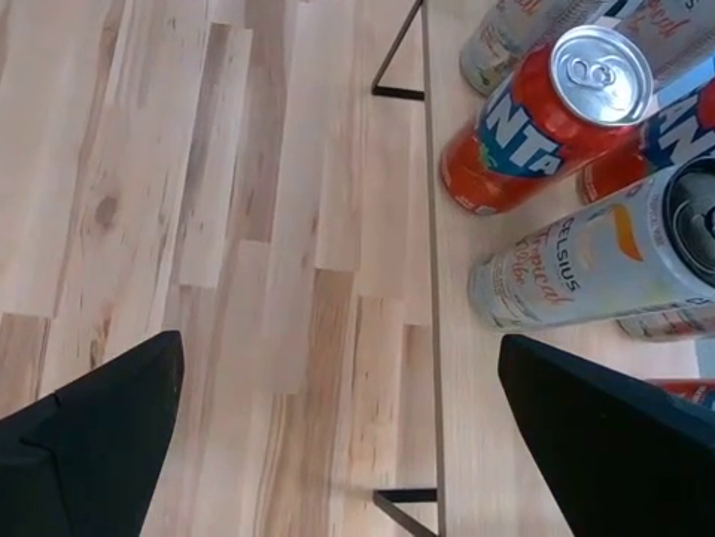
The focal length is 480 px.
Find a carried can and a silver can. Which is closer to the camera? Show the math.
Carried can: at (665, 248), depth ≈ 18.0 cm
Silver can: at (523, 23), depth ≈ 29.8 cm
Comparison: 18.0 < 29.8
Closer to the camera: carried can
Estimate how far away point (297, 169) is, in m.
0.485
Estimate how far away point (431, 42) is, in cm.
36.7
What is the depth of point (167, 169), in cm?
46.2
